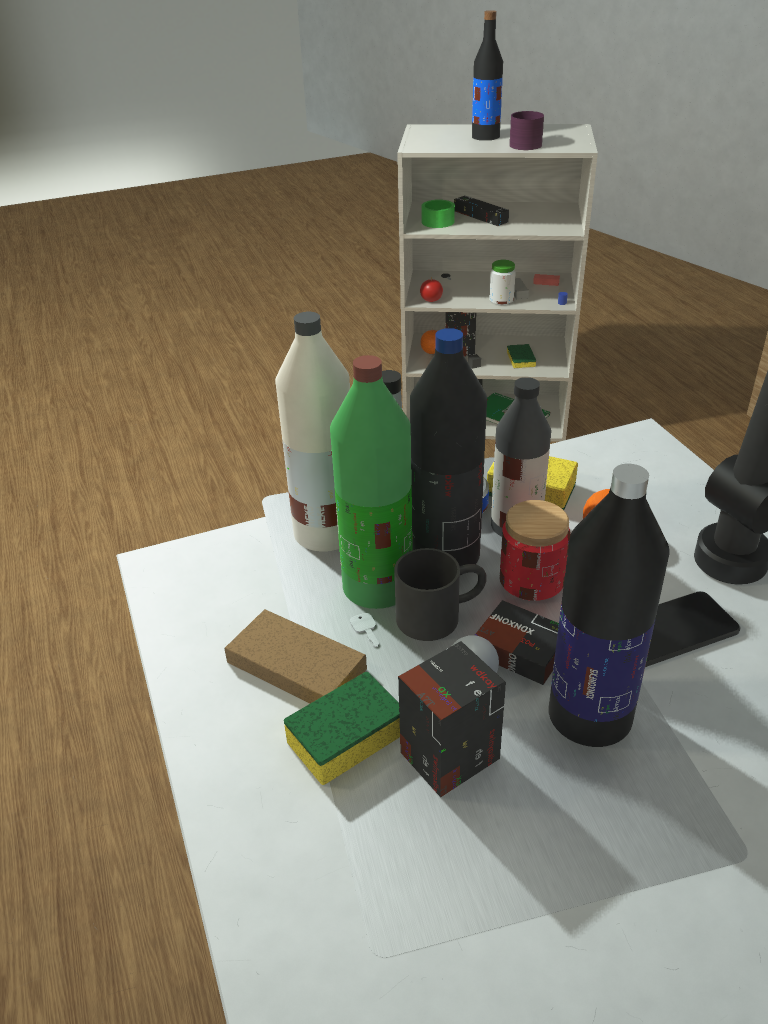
From the camera, how far is the sponge seen at (343, 727) in meters? Format: JSON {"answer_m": 0.897}
Report the depth value at the jar seen at (534, 550). Answer in meters. Format: JSON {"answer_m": 1.034}
What's the 3D distance the spot at (341, 751) to the box seen at (522, 640) in meters? Format: JSON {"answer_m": 0.246}
Does the gap between the lens and the box seen at (522, 640) exceed 2 m? Format: JSON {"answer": false}
Could you check which is nearer to the camera, the spot at (540, 730) or the spot at (556, 431)? Format: JSON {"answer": "spot at (540, 730)"}
How far away does the mug seen at (434, 605) sit from the point where this was shot in meters? Format: JSON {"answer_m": 1.006}
Estimate how far from the lens the spot at (117, 494) is. Answer in meters. Format: JSON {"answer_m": 2.679}
